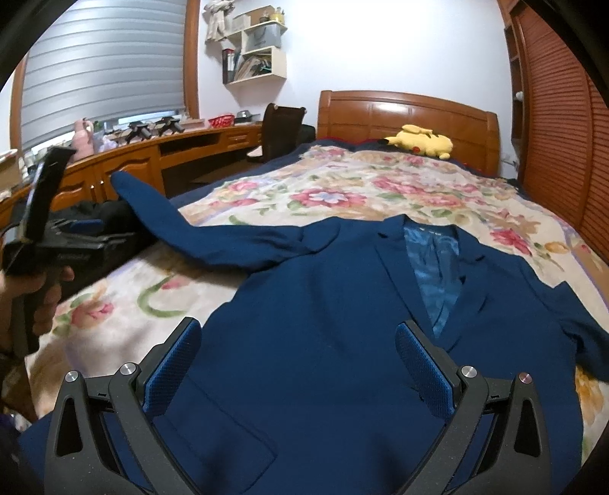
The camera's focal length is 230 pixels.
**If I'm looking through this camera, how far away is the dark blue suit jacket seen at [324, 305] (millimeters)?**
255

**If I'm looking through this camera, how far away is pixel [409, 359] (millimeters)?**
89

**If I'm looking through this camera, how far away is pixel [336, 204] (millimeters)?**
593

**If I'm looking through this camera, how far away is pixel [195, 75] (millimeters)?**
1366

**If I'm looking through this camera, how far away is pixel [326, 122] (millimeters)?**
1648

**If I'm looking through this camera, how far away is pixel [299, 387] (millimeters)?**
169

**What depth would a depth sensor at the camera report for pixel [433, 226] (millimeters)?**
430

